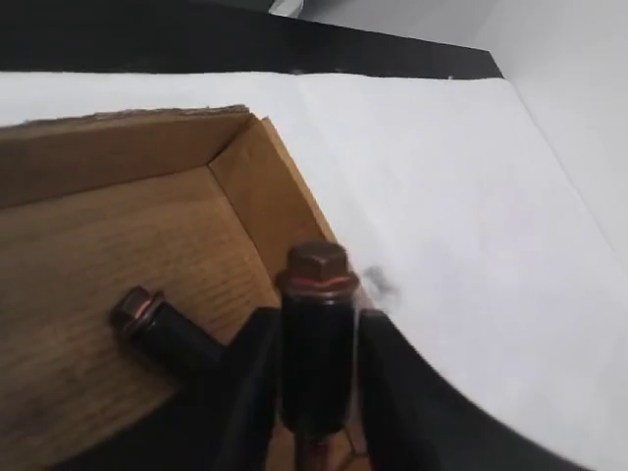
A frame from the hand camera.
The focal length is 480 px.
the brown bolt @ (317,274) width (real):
1.5 centimeters
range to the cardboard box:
22.3 centimeters
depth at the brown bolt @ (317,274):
10.5 centimeters
